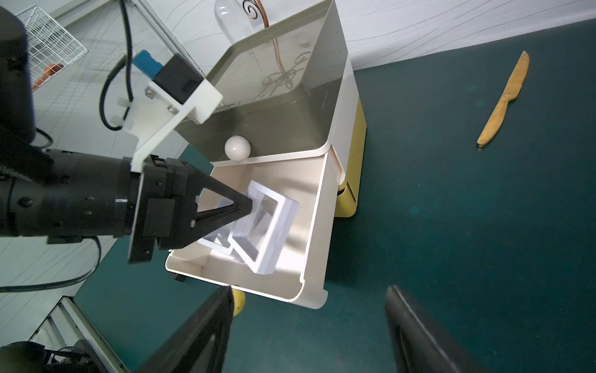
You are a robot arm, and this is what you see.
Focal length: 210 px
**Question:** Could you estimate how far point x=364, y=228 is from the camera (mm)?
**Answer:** That's 318 mm.

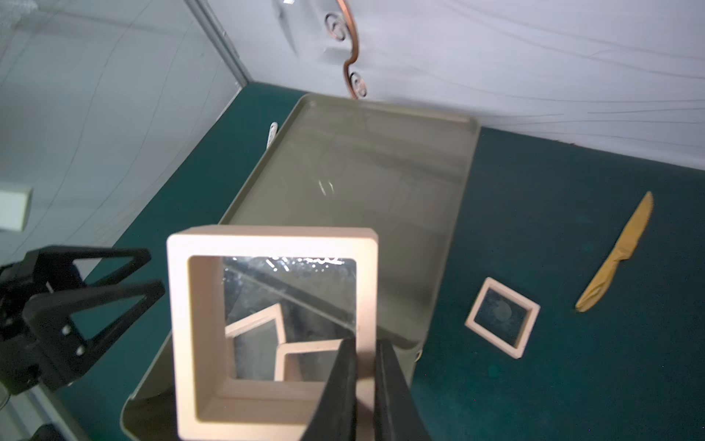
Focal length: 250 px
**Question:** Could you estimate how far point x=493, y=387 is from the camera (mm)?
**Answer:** That's 313 mm.

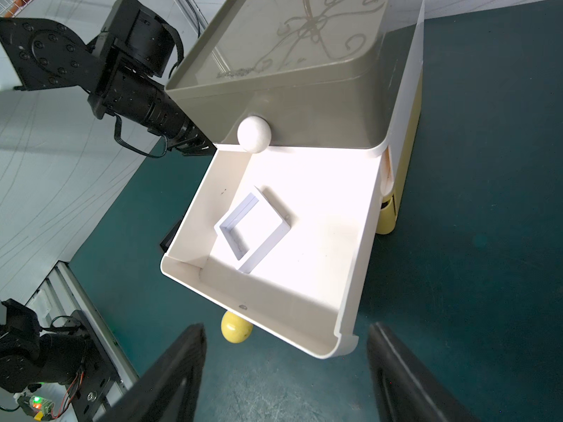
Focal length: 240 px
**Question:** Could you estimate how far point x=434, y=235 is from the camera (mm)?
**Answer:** That's 277 mm.

